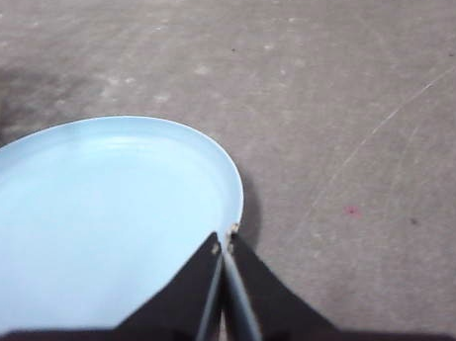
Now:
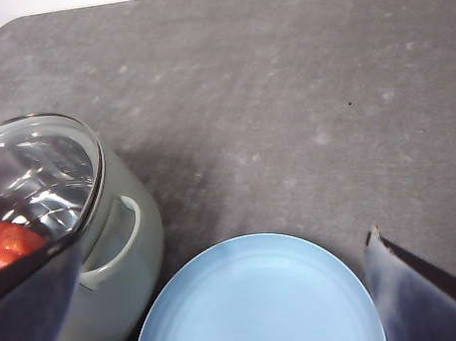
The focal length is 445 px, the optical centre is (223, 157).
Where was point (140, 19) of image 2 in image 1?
out of view
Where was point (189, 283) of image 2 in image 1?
[19, 161]
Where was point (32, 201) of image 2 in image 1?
out of view
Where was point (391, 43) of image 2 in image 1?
[276, 17]
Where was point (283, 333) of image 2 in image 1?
[126, 209]
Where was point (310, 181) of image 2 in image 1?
[183, 97]
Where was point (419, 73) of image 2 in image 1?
[299, 35]
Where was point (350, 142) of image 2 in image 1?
[229, 73]
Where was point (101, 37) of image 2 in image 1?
out of view
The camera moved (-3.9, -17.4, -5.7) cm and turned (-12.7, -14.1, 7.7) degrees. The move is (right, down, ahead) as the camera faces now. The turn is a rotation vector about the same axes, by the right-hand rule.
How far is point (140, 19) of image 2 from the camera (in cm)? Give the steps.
In image 1: out of view, so can't triangulate
Depth by eye ≈ 80.3 cm
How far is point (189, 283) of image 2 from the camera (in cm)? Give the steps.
In image 1: (19, 161)
Lens distortion: small
Corrected for the turn = (19, 161) rotated by (12.7, 14.1, -7.7) degrees = (134, 83)
Parallax in y = 83 - 283 = -200 px
Pixels from centre = 83 - 157 = -74 px
Depth = (focal length * move down - pixels from centre * move ahead) / parallax = (445 * (-17.4) - (-74) * (-5.7)) / (-200) = (-7743 - 421.8) / (-200) = -8164.8 / (-200) = 40.8 cm
